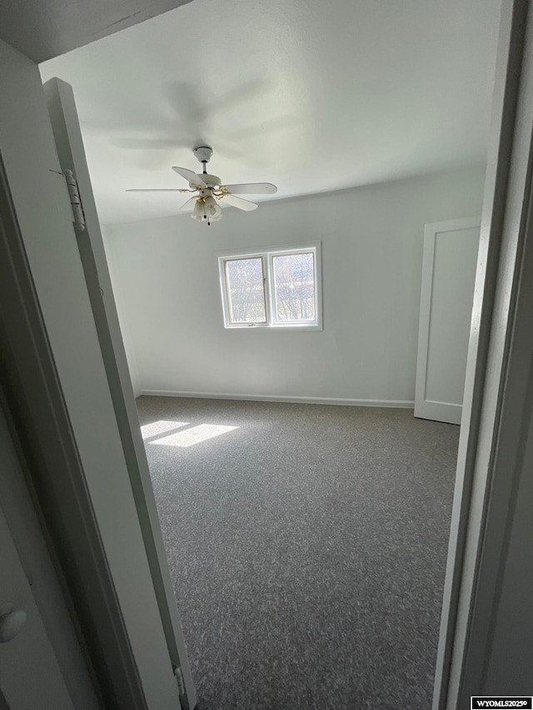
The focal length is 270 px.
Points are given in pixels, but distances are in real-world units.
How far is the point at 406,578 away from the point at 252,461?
1.35m

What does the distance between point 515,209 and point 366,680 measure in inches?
62.5

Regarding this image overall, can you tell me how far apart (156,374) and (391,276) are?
3.48 meters

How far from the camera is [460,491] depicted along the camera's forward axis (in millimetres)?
628

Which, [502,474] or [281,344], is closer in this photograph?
[502,474]

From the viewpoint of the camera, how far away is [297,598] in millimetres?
1296

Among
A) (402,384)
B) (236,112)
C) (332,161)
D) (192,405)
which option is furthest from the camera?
(192,405)

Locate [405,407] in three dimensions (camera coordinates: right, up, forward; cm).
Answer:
(164, -62, 314)

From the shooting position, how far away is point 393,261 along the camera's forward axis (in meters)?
2.82

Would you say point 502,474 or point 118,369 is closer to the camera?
point 502,474

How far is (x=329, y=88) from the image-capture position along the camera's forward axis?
4.48ft

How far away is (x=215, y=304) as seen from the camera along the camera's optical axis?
11.6 feet

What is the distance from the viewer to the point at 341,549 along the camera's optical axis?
153 cm

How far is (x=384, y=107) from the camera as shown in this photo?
1.52 m

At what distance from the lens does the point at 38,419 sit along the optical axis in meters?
0.54

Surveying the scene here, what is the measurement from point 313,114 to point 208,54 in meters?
0.68

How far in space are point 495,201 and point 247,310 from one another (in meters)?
3.15

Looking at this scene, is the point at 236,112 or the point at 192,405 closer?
the point at 236,112

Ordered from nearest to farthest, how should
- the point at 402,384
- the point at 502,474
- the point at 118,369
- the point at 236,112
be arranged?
the point at 502,474 → the point at 118,369 → the point at 236,112 → the point at 402,384

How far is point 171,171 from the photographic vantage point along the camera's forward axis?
2193 millimetres

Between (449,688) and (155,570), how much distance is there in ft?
3.03

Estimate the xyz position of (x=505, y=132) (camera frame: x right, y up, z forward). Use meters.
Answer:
(0.40, 0.37, 0.44)

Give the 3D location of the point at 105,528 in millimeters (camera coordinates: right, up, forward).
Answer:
(-376, -406, 620)
